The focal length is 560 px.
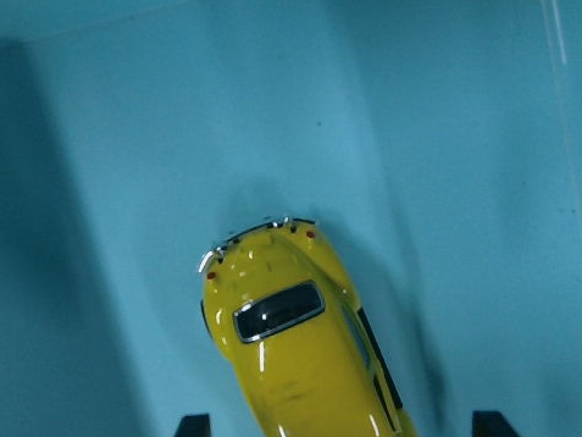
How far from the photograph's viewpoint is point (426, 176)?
0.614ft

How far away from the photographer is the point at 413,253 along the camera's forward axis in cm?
19.0

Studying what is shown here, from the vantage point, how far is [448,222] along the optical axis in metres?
0.189

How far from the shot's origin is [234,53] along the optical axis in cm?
18.1

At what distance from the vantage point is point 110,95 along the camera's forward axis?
181 mm

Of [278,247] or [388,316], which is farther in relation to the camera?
[388,316]

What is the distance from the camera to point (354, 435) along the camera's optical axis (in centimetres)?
16.1

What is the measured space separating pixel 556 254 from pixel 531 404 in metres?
0.055

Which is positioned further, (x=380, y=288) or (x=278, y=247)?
(x=380, y=288)

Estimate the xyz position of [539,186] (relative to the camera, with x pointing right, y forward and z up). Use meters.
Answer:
(0.084, 0.188, 0.011)

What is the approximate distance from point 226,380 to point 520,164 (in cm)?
12.4

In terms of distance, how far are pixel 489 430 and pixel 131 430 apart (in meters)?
0.122

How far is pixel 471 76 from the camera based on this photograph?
0.602ft

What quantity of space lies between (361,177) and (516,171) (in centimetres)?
5.2

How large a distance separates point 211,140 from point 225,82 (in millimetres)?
19

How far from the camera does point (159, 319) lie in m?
0.191

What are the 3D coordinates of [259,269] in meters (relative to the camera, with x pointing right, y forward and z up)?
(-0.009, 0.166, -0.015)

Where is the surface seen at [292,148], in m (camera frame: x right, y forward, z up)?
(0.000, 0.185, 0.023)

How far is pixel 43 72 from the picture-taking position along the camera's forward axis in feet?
0.591

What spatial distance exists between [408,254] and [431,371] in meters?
0.043
